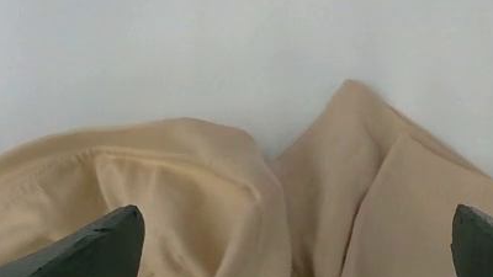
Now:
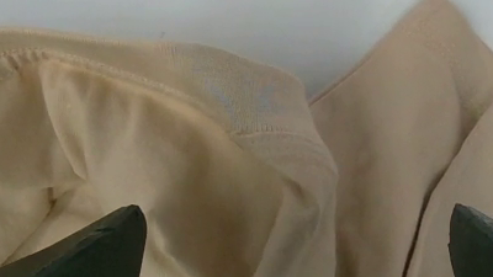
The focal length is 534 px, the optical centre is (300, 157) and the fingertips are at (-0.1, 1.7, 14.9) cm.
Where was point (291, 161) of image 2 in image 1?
[244, 178]
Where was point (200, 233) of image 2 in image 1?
[198, 239]
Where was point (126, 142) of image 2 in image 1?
[149, 194]
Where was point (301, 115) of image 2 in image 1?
[253, 153]
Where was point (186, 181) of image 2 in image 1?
[187, 210]
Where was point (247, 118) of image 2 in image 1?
[219, 158]
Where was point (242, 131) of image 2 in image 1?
[215, 166]
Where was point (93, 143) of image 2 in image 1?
[128, 197]
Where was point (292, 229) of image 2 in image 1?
[250, 222]
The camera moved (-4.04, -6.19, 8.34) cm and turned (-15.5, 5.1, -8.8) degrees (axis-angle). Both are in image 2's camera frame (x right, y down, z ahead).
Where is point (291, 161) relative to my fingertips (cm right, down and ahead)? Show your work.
Match in image 1: (244, 178)
Lens distortion: small
With the camera's turn undone = (244, 178) rotated by (15.5, -5.1, 8.8) degrees = (202, 18)
Shift in y = 18 - 161 = -143 px
Pixels from centre = 18 - 157 = -139 px
Depth = (focal length · move down - pixels from centre · move ahead) / shift = (534 · (-6.19) - (-139) · 8.34) / (-143) = (-3305.46 - (-1159.26)) / (-143) = -2146.2 / (-143) = 15.0 cm
Right of the camera = (x - centre x) · depth / focal length = (291 - 300) · 15.0 / 534 = -0.3 cm
Down from the camera = (y - centre y) · depth / focal length = (161 - 157) · 15.0 / 534 = 0.1 cm
Offset = (right, down, depth) - fingertips = (-0.3, 0.1, 15.0) - (-0.1, 1.7, 14.9) = (-0.2, -1.6, 0.1) cm
Would the fingertips close on that exact spot? maybe
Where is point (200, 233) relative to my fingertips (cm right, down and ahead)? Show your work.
Match in image 1: (198, 239)
Lens distortion: small
With the camera's turn undone = (198, 239) rotated by (15.5, -5.1, 8.8) degrees = (147, 74)
Shift in y = 74 - 233 = -159 px
Pixels from centre = 74 - 157 = -83 px
Depth = (focal length · move down - pixels from centre · move ahead) / shift = (534 · (-6.19) - (-83) · 8.34) / (-159) = (-3305.46 - (-692.22)) / (-159) = -2613.24 / (-159) = 16.4 cm
Right of the camera = (x - centre x) · depth / focal length = (200 - 300) · 16.4 / 534 = -3.1 cm
Down from the camera = (y - centre y) · depth / focal length = (233 - 157) · 16.4 / 534 = 2.3 cm
Offset = (right, down, depth) - fingertips = (-3.1, 2.3, 16.4) - (-0.1, 1.7, 14.9) = (-3.0, 0.6, 1.5) cm
Would the fingertips close on that exact spot? maybe
